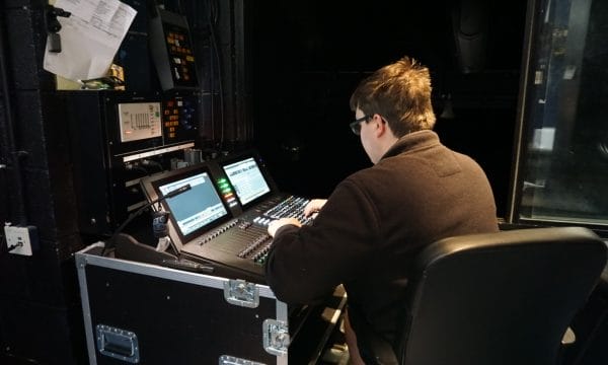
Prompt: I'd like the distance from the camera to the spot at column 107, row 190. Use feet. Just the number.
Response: 8.0

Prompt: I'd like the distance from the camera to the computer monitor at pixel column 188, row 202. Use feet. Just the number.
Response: 8.3

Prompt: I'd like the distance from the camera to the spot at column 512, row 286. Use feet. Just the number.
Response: 6.1

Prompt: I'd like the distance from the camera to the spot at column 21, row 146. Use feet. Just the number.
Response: 8.0

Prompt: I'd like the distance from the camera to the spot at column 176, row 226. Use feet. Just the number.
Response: 7.8

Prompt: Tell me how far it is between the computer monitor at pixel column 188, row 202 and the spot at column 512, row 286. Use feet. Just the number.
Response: 4.5

